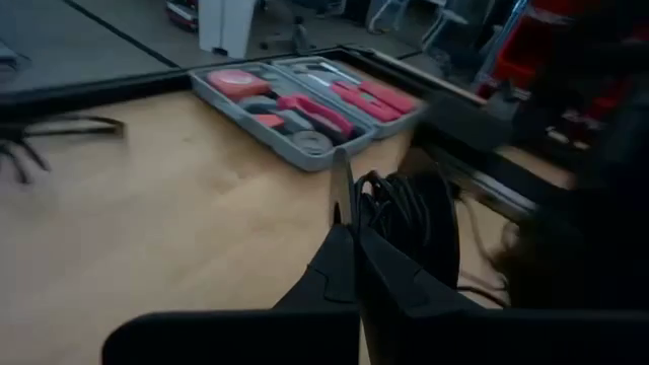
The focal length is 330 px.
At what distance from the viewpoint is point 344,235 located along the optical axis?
0.097 meters

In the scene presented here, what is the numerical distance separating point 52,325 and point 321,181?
0.217 metres

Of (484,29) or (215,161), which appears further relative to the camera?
(484,29)

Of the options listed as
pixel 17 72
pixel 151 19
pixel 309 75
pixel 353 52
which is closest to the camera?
pixel 309 75

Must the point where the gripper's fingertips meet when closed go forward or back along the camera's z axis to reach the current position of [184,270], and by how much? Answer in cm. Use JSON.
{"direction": "forward", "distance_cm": 9.8}

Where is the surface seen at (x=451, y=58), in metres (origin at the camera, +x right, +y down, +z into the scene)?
(1.048, -1.062, 2.730)

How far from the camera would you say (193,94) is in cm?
38.4

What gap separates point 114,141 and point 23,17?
2.790 metres

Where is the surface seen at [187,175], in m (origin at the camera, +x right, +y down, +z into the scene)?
(-0.117, -0.008, 0.275)

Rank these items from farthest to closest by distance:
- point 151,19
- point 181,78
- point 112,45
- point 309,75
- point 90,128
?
point 151,19
point 112,45
point 309,75
point 181,78
point 90,128

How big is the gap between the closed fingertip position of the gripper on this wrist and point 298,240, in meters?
0.148

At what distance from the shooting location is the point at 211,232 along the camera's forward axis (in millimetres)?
236

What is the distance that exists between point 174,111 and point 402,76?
1.356 ft

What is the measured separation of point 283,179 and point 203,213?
0.082 meters

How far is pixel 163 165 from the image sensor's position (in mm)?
277

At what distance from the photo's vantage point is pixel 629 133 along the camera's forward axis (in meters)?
0.121

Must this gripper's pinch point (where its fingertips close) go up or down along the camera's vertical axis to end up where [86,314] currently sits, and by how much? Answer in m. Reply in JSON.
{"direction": "down", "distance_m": 0.050}

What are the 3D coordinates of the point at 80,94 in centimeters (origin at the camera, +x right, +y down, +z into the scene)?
(-22.7, -8.4, 30.0)

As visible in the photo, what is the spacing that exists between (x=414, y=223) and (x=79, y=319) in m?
0.177

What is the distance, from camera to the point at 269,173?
0.306 metres

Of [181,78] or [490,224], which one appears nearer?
[490,224]

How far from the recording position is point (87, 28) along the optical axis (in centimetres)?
226.9

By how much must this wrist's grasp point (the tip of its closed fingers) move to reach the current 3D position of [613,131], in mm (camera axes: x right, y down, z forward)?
(102, -40, 17)

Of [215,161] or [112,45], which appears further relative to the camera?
[112,45]

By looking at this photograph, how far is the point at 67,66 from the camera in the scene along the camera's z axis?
1818mm

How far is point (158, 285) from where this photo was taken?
7.69 inches
